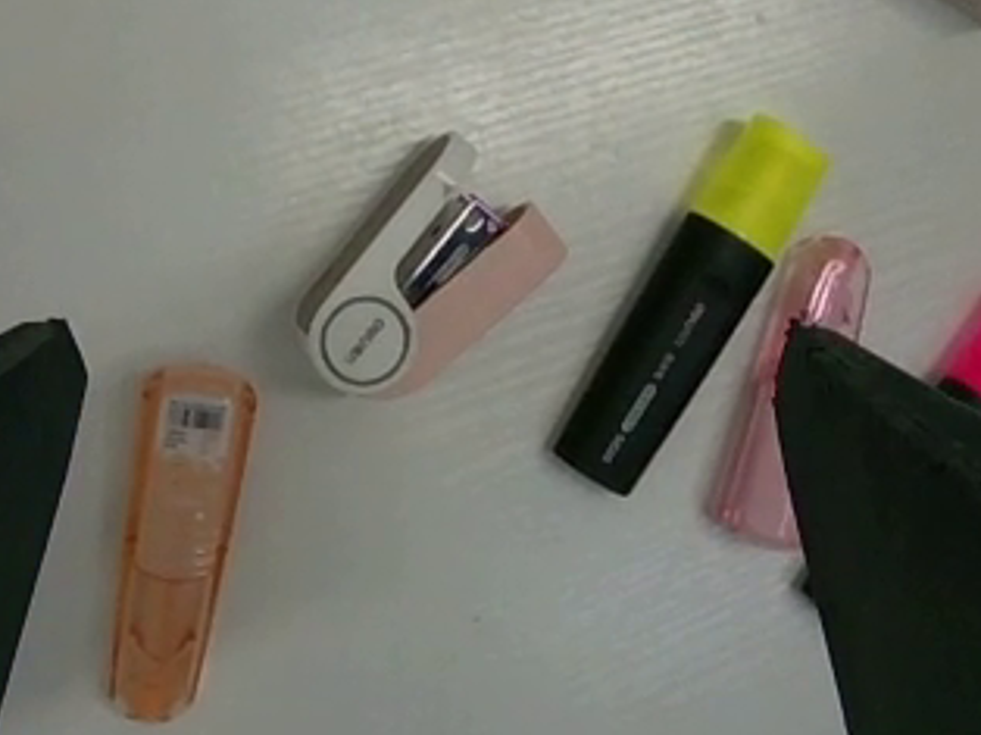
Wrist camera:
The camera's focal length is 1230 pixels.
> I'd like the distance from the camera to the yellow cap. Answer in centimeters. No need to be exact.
32 centimetres
